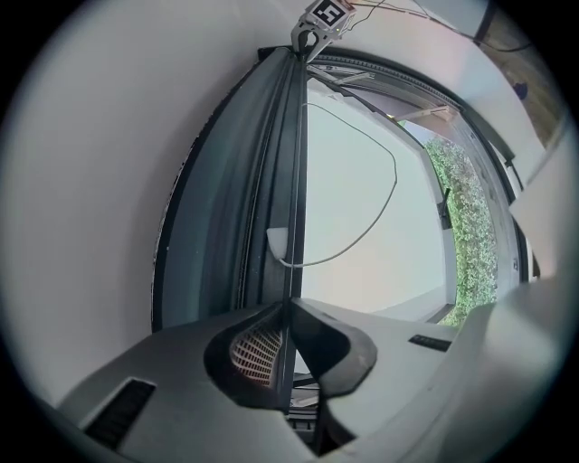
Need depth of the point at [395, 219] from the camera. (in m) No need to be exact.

around 0.32 meters

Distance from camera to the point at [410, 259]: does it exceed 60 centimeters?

no

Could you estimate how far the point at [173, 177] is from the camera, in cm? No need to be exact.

around 15 centimeters

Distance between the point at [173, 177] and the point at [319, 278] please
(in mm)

around 278 millimeters

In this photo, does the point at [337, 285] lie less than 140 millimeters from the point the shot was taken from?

no

